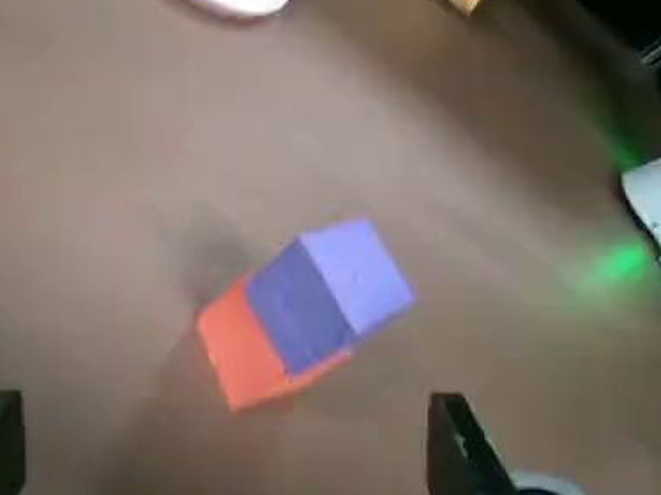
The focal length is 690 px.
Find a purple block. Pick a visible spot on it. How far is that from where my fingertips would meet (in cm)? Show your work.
Where the fingertips would meet: at (231, 403), depth ≈ 15.6 cm
Purple block: at (333, 285), depth ≈ 35.7 cm
Forward = object depth − fingertip depth = 35.7 − 15.6 = 20.1 cm
Right of the fingertips ≈ 4.2 cm
Down from the fingertips ≈ 0.4 cm
Total distance = √(forward² + right² + down²) = √(20.1² + 4.2² + 0.4²) = 20.5 cm
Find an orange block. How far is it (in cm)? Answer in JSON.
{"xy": [248, 365], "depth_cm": 40.9}
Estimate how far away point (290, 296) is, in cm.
37.6
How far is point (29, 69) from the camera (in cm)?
48.6
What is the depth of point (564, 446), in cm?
58.1
